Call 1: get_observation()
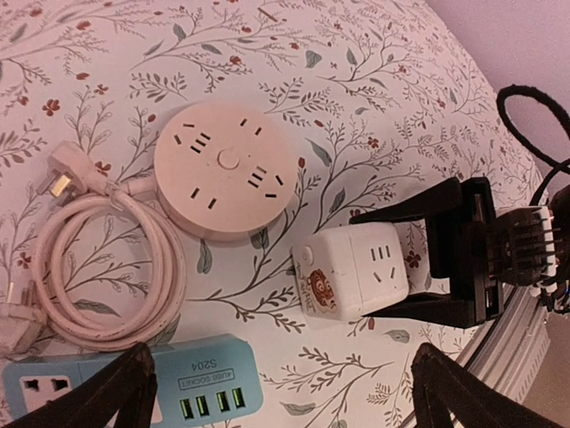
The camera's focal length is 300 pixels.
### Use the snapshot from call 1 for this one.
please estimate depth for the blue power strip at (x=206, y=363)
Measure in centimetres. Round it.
around 15cm

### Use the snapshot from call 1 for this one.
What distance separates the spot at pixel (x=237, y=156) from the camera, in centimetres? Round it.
around 20cm

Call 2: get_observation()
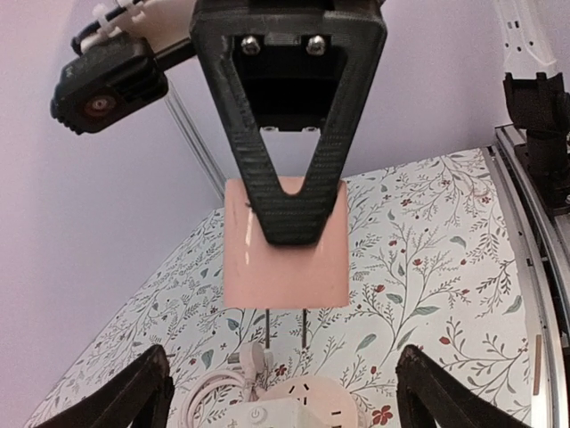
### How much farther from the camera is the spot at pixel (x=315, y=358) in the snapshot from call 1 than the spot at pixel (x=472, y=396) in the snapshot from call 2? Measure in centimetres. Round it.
15cm

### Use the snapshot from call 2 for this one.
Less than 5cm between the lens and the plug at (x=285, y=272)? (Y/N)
N

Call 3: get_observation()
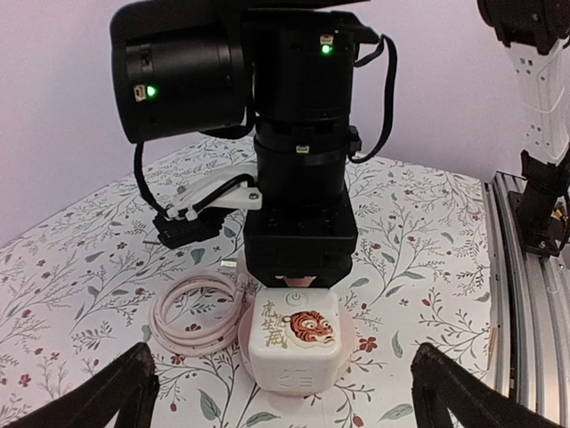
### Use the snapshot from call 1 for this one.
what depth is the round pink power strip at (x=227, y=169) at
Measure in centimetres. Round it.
around 20cm

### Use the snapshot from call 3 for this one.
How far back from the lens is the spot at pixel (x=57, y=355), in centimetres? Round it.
around 23cm

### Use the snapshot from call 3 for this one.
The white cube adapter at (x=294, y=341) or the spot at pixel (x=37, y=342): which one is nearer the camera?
the white cube adapter at (x=294, y=341)

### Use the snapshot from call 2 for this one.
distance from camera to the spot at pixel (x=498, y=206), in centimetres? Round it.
around 33cm

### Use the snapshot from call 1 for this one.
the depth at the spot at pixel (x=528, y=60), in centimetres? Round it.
around 44cm

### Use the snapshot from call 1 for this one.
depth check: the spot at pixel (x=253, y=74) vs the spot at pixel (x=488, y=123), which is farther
the spot at pixel (x=488, y=123)

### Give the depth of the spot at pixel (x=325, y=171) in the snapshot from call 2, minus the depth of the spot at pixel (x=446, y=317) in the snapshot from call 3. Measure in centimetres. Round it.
-18cm

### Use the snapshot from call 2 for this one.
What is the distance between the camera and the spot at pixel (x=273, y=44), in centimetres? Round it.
around 9cm

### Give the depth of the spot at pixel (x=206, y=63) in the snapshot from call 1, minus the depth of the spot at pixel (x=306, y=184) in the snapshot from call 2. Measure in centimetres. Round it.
17cm

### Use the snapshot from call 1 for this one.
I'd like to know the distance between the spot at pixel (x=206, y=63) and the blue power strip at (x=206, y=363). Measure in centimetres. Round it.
around 25cm

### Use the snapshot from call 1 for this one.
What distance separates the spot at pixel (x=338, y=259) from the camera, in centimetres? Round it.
around 17cm

